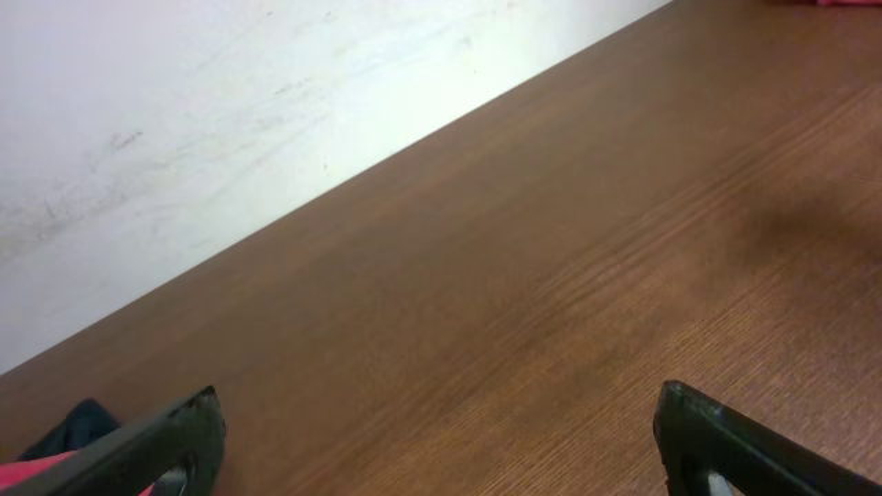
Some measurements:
whats the distance to the dark garment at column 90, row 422 from the gripper fingers
Measure in inches.
14.8 in.
